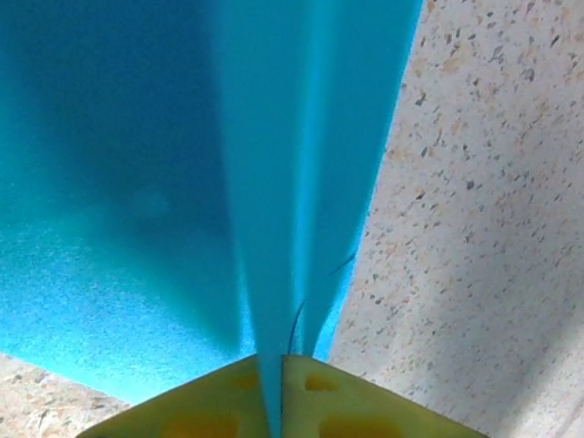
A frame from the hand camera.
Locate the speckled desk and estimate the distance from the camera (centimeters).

548,132, 18.1 cm

